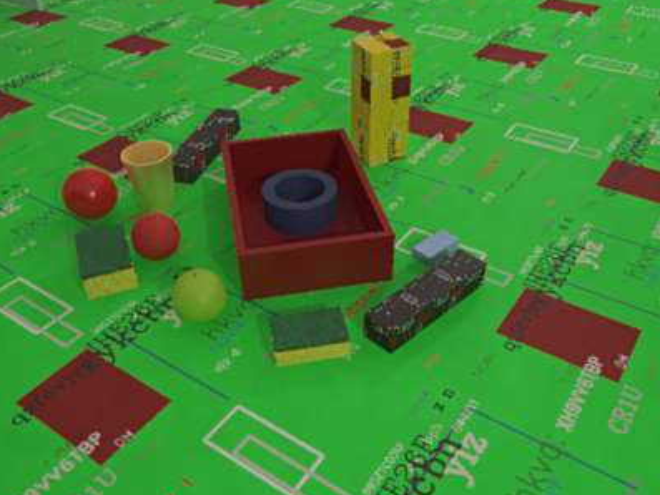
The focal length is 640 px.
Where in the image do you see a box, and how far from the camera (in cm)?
[379, 97], 102.3 cm

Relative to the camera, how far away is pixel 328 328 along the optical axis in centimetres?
74.5

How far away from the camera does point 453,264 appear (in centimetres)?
82.1

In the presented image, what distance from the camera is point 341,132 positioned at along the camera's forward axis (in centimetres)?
103.5

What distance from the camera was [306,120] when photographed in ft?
4.056

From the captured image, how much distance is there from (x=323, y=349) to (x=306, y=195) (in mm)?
334

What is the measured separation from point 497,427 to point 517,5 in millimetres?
1405

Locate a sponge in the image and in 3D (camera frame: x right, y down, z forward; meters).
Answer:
(310, 336), at (-0.023, 0.103, 0.734)

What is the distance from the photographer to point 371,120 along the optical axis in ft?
3.413

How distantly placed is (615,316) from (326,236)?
1.301ft

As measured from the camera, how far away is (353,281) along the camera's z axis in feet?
2.772

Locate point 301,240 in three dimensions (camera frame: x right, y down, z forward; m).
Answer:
(-0.041, -0.011, 0.927)

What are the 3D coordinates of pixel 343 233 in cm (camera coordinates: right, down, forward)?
(1.9, -2.0, 93.8)

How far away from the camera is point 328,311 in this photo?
76.7 cm

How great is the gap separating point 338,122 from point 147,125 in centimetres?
36.7

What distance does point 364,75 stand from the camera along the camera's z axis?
101.4 centimetres

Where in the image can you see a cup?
[152, 175]
